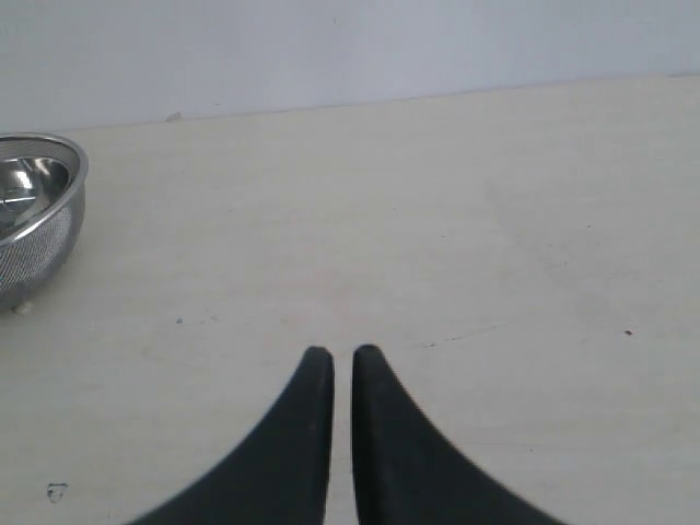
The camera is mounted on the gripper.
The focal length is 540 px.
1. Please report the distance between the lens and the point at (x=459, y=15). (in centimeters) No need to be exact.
~61 cm.
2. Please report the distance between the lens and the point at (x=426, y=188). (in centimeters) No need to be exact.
~50 cm.
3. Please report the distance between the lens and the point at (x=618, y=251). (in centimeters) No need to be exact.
~40 cm.
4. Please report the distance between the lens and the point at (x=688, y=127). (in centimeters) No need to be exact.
~54 cm.
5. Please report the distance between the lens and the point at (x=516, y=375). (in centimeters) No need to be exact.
~32 cm.
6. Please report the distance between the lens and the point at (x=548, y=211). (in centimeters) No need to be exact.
~45 cm.
